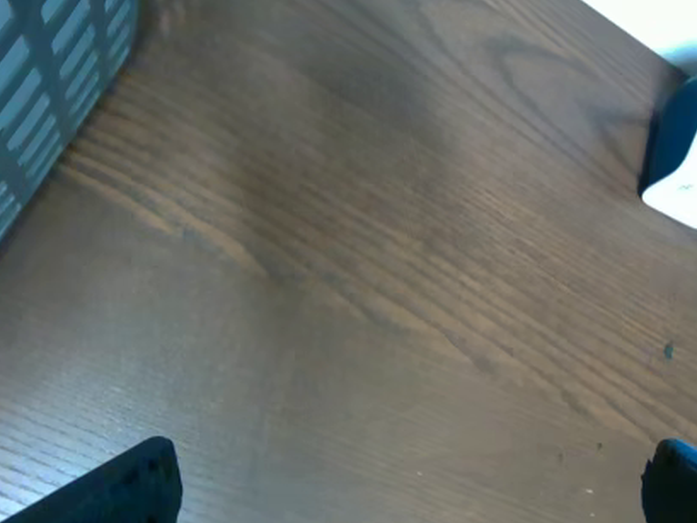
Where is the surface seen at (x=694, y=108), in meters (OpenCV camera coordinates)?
(0.286, -0.127, 0.429)

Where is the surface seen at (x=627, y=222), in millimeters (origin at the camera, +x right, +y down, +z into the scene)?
(245, -35, 462)

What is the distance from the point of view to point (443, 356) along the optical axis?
39.5 centimetres

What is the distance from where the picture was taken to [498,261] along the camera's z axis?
42.0 centimetres

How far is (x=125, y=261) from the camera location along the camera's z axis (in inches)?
13.79

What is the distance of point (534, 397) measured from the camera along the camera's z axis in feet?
1.338

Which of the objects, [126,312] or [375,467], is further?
[375,467]

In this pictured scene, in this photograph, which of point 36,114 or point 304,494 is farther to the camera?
point 304,494

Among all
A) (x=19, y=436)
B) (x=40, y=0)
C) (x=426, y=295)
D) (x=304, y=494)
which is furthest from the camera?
(x=426, y=295)

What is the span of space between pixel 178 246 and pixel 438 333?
18.6 centimetres

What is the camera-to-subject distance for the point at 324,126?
40.1 cm

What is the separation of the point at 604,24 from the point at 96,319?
485 millimetres

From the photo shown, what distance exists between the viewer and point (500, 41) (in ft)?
1.499

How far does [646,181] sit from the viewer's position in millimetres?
474

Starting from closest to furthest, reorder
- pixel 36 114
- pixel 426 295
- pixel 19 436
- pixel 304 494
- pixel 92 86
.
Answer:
pixel 36 114 → pixel 92 86 → pixel 19 436 → pixel 304 494 → pixel 426 295

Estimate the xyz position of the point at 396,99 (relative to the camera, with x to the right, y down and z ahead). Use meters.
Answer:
(0.037, -0.122, 0.420)

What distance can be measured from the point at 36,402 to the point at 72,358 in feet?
0.096

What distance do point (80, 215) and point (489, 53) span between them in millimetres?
329

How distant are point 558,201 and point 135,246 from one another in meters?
0.319

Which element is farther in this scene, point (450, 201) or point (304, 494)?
point (450, 201)

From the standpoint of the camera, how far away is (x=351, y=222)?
0.394 meters

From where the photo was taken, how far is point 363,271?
0.390 metres

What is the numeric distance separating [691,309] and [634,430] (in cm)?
12.6
